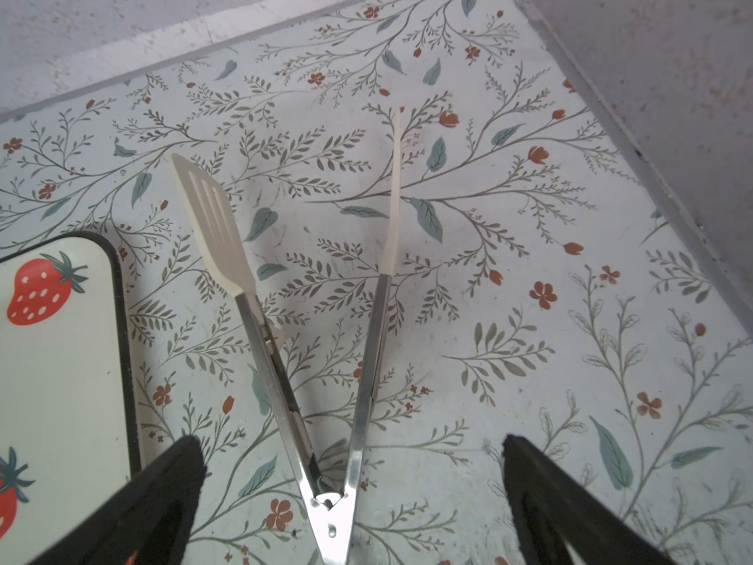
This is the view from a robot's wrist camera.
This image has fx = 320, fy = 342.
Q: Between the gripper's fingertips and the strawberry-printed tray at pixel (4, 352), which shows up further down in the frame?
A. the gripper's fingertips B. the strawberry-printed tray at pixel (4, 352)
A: A
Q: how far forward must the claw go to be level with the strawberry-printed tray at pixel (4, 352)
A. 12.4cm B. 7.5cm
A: A
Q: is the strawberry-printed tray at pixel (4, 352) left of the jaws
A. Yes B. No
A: A
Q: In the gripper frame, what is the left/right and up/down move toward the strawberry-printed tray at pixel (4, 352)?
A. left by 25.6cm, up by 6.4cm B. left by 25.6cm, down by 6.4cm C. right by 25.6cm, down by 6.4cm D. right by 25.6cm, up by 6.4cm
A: B
